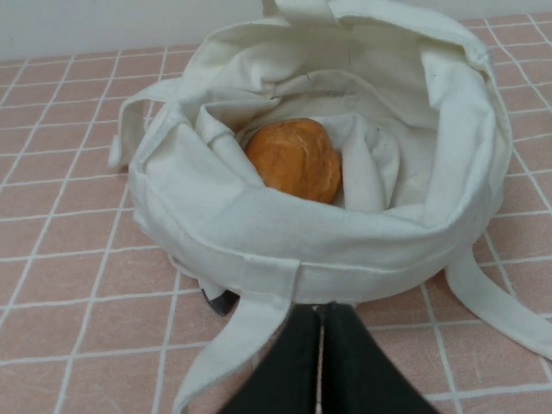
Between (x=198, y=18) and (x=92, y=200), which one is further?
(x=198, y=18)

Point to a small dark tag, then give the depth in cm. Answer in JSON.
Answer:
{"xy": [221, 300], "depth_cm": 28.7}

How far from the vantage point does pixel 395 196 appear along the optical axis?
13.05 inches

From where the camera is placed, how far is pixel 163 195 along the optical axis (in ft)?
0.826

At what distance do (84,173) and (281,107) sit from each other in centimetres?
16.1

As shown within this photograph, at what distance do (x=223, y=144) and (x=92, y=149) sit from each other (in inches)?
8.20

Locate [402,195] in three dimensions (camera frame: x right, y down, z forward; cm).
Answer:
(8.2, -0.8, 33.1)

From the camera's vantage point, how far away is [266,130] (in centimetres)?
31.5

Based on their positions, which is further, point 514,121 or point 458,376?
point 514,121

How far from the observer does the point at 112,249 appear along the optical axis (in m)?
0.340

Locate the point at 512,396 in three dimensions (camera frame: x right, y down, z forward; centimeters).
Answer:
(11.3, 9.1, 24.1)

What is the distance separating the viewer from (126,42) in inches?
21.74

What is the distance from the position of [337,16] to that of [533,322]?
19.4 cm

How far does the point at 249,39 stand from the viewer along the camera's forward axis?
1.055 ft

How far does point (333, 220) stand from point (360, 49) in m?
0.149

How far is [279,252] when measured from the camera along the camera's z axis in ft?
0.704

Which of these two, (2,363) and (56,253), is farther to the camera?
(56,253)

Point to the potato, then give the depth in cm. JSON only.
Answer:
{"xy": [294, 158], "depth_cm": 29.4}

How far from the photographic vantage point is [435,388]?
0.814ft

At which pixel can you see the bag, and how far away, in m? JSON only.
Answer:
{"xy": [240, 230], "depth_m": 0.219}
